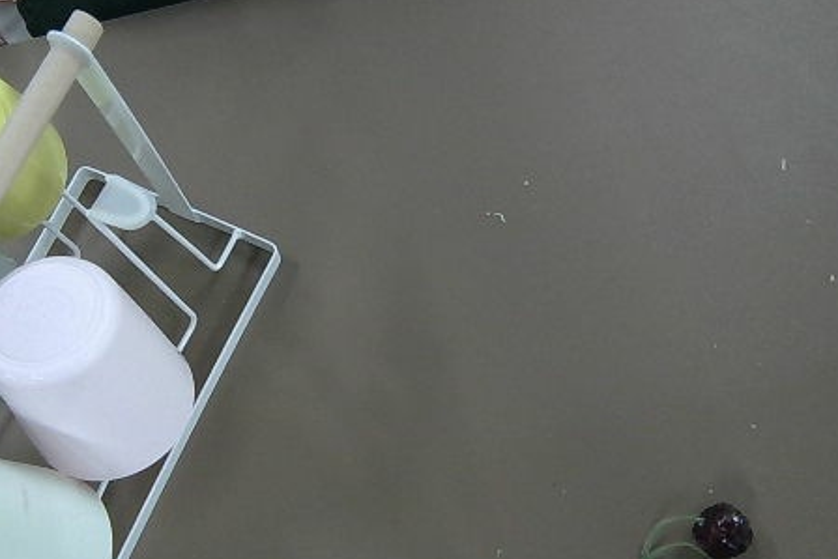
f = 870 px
Would the cup located at (92,382) go between two walls 10 centimetres apart?
Options: No | Yes
Yes
How long is the cup located at (92,382), as best you can tell?
Options: 14 centimetres | 10 centimetres | 7 centimetres | 21 centimetres
10 centimetres
